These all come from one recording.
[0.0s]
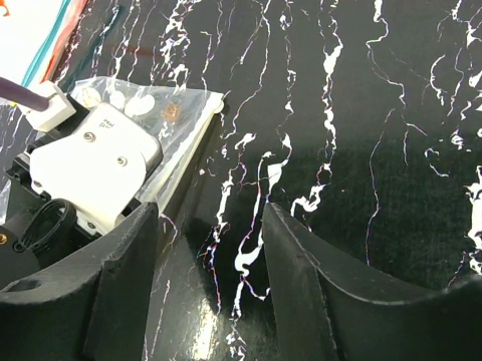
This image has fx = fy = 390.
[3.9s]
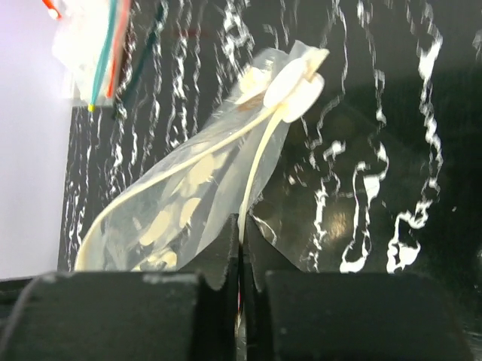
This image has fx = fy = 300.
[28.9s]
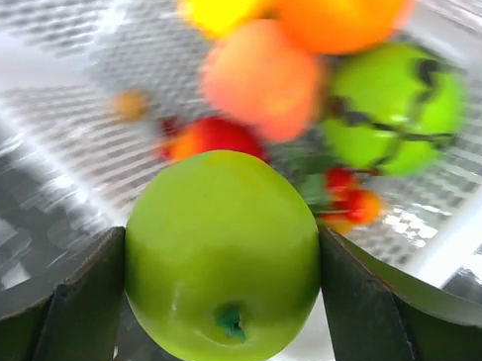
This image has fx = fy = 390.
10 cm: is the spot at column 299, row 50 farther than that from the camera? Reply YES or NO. YES
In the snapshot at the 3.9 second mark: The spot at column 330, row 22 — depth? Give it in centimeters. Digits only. 29
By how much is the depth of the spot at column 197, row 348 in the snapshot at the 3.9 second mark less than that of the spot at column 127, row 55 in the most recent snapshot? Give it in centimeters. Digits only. 31
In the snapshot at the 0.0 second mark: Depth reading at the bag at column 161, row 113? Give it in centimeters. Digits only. 43
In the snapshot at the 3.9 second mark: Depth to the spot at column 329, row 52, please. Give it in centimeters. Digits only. 29
